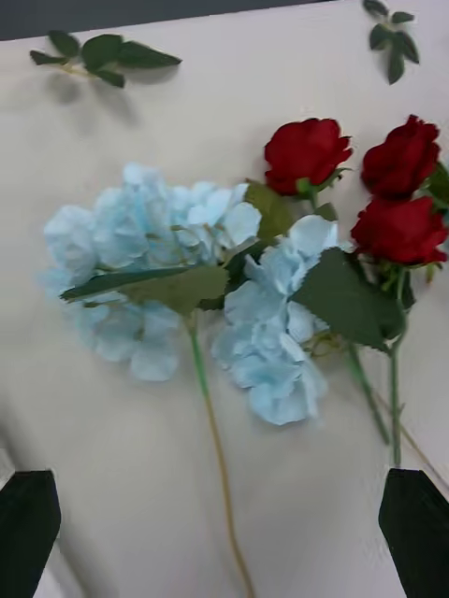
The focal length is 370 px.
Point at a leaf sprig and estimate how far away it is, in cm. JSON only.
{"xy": [105, 57], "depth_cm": 34.9}
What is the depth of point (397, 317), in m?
0.362
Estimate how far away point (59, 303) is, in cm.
27.6
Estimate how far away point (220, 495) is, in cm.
27.3
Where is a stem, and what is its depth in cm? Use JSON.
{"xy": [196, 353], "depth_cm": 30.0}
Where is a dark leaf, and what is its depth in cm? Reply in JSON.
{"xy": [69, 47], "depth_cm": 34.1}
